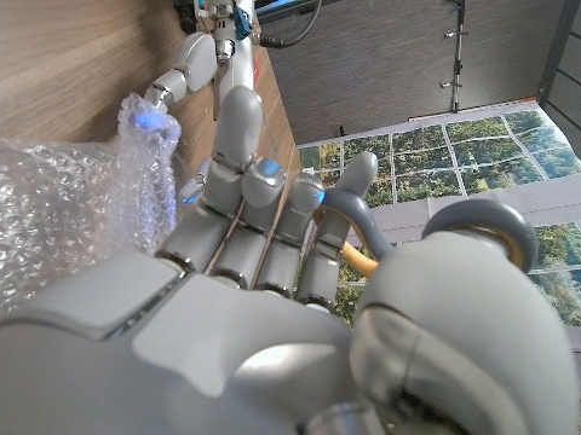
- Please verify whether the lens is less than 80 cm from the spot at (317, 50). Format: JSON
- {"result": false}
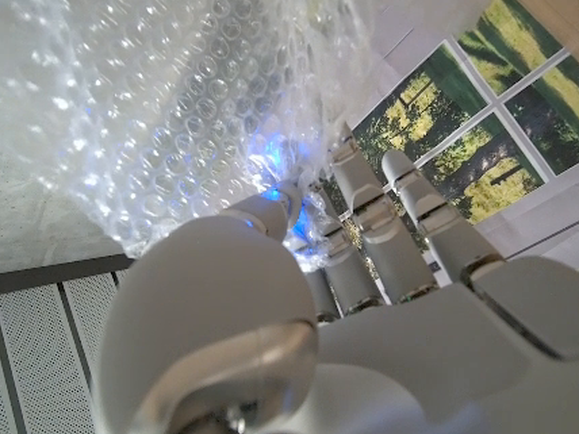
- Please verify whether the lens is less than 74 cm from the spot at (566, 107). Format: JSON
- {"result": true}
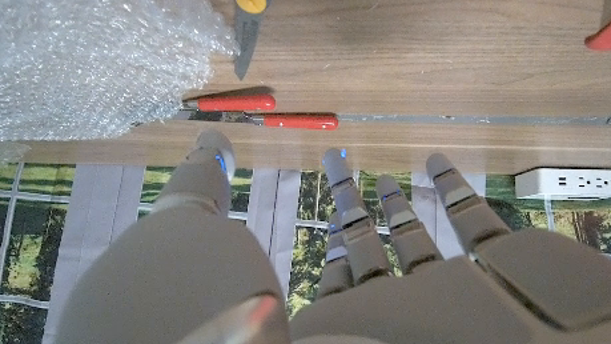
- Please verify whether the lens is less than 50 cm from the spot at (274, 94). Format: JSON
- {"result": true}
